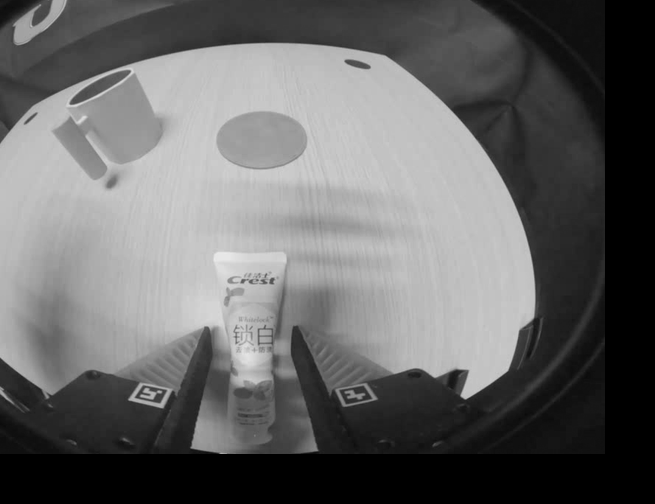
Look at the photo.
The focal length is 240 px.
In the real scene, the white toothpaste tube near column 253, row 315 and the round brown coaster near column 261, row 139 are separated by 0.169 metres, point to point.
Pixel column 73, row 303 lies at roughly 0.112 metres from the camera.
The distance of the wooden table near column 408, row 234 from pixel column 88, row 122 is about 0.290 metres.
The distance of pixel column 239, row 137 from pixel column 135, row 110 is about 0.103 metres.
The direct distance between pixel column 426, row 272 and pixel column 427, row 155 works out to 0.153 metres.
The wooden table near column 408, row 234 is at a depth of 0.185 metres.
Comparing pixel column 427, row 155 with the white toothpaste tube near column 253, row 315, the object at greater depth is pixel column 427, row 155.
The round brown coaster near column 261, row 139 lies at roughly 0.201 metres from the camera.
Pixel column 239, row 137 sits 0.198 metres from the camera.
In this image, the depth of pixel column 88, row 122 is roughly 0.110 metres.
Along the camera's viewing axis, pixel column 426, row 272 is 0.174 metres out.
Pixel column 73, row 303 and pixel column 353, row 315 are 0.226 metres apart.
